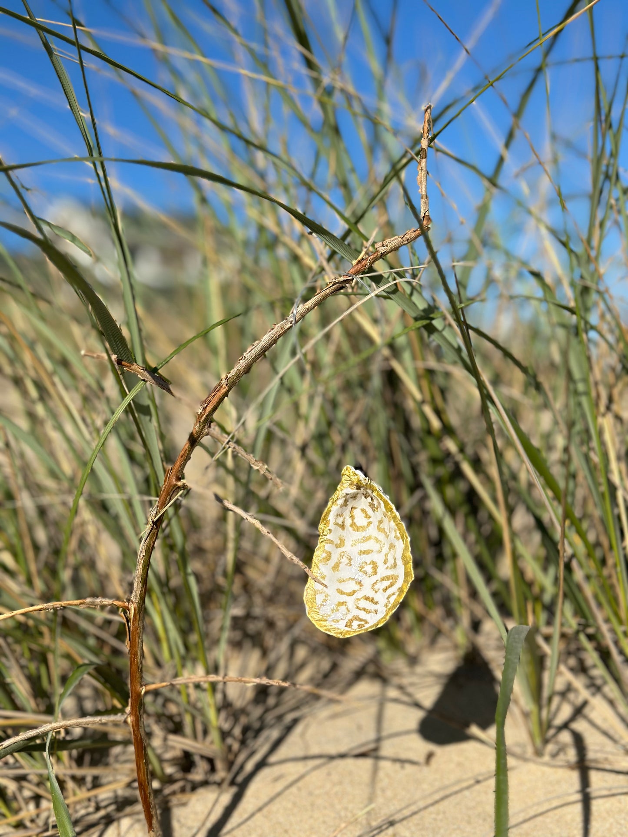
<question>Whats the length of the oyster shell ornament seen at 358,559
Tell me briefly.</question>
<answer>7.7 centimetres or so.</answer>
<question>Judging by the image, how wide do you think the curved grass blade seen at 113,423 is? Tell me briefly.</question>
<answer>About 0.3 centimetres, judging by the image.</answer>
<question>What length does the thin dried stem seen at 246,683 have? Tell me briefly.</question>
<answer>Probably 10.7 centimetres.</answer>
<question>Tell me how wide the oyster shell ornament seen at 358,559 is. Answer in a sentence.</question>
<answer>It measures about 4.7 centimetres.</answer>
<question>Teleop here, how wide is the dry branch seen at 179,483 so I can set the jaws? Answer in a sentence.</question>
<answer>I'd put it at 0.7 centimetres.</answer>
<question>The oyster shell ornament seen at 358,559 is how far from the camera? Answer in a sentence.</question>
<answer>I'd estimate 39.4 centimetres.</answer>
<question>What's the camera's distance to the curved grass blade seen at 113,423? Answer in a sentence.</question>
<answer>I'd estimate 38.2 centimetres.</answer>
<question>In the real world, how wide is the thin dried stem seen at 246,683? Tell me briefly.</question>
<answer>Best guess: 0.4 centimetres.</answer>
